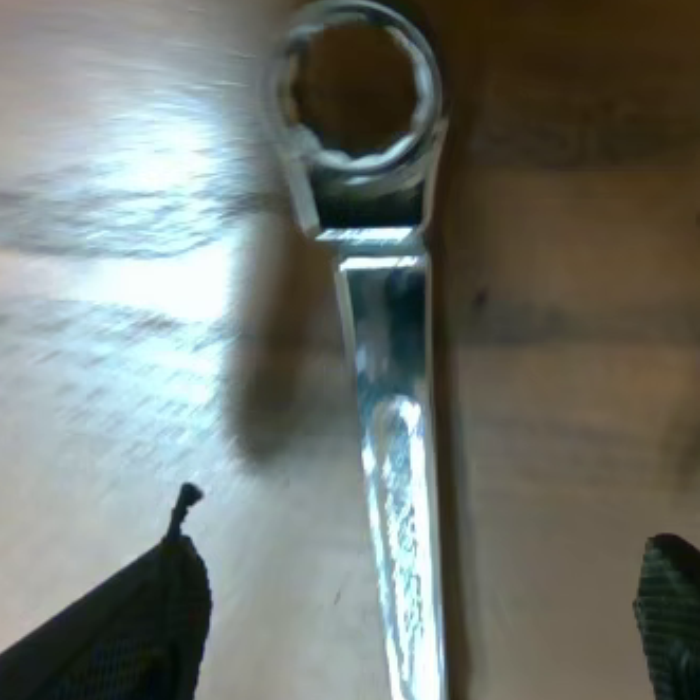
<question>What is the slim wrench near 362,195's position relative to the fingertips, in the tool frame (centimeters)?</question>
<answer>left 0.6 cm, up 5.4 cm, forward 0.2 cm</answer>
